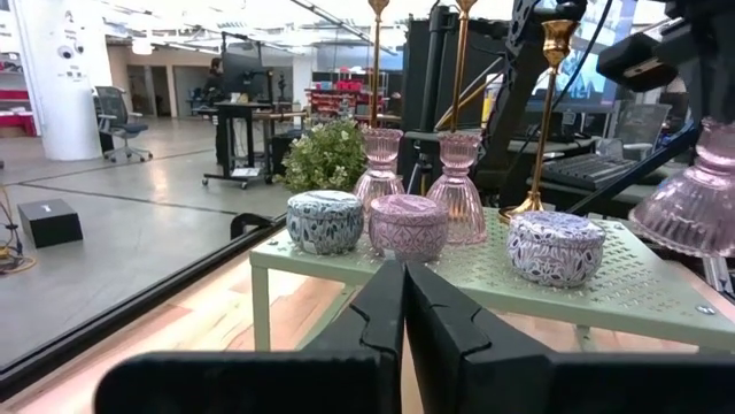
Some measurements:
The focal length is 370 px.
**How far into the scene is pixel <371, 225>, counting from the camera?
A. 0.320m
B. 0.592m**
A. 0.320m

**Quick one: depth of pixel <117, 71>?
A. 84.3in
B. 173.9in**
B. 173.9in

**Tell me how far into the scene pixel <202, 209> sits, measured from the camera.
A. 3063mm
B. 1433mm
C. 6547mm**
A. 3063mm

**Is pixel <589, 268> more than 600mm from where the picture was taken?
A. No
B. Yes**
A. No

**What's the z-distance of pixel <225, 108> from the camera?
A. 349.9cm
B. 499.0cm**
A. 349.9cm

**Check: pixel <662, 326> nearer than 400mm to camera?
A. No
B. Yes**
B. Yes

